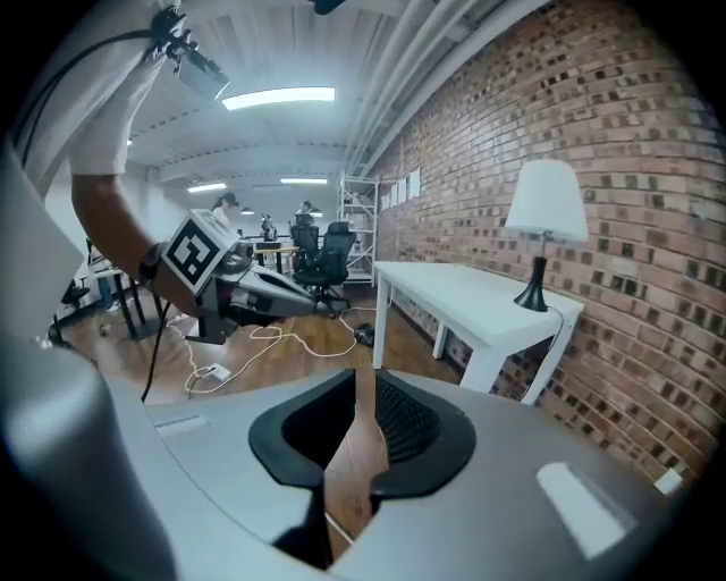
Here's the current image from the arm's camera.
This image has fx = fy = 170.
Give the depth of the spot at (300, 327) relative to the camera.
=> Around 1.66m.
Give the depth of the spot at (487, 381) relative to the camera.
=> Around 0.28m.
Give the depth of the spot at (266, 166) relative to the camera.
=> Around 3.75m.
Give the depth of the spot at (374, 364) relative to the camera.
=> Around 1.15m.
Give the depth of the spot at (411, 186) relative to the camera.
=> Around 1.68m.
